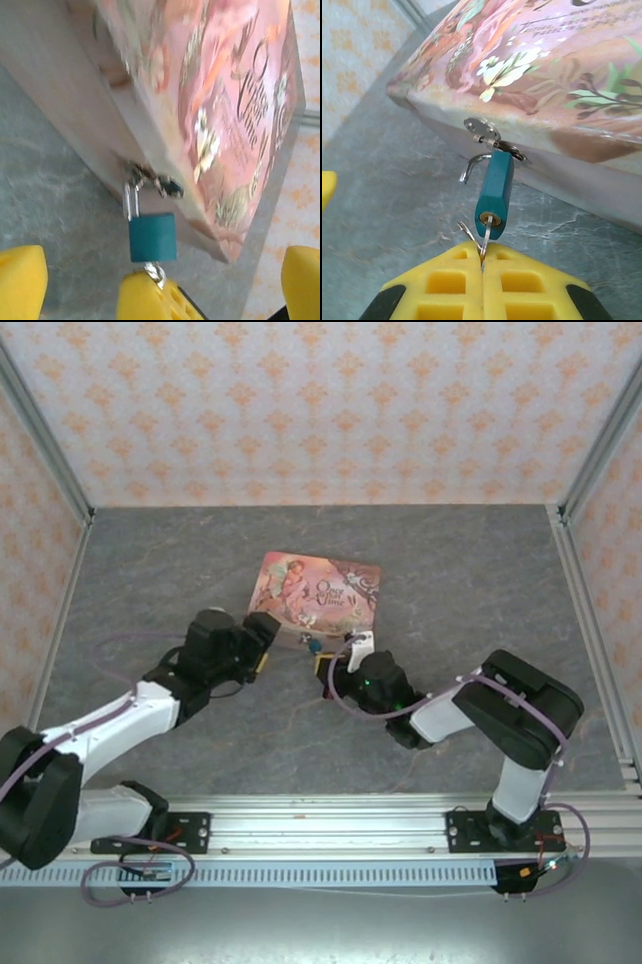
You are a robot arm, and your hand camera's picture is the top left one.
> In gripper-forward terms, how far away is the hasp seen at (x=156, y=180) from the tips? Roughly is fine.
About 3 inches.
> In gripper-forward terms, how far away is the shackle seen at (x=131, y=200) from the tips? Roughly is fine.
About 3 inches.
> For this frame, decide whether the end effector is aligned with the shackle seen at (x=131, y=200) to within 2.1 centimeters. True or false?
False
